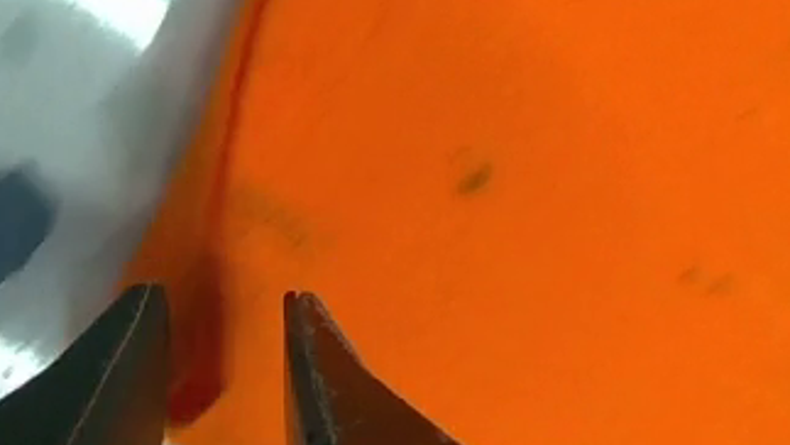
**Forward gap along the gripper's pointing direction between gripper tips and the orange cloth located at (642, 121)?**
about 0.065 m

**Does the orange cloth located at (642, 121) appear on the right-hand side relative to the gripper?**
yes

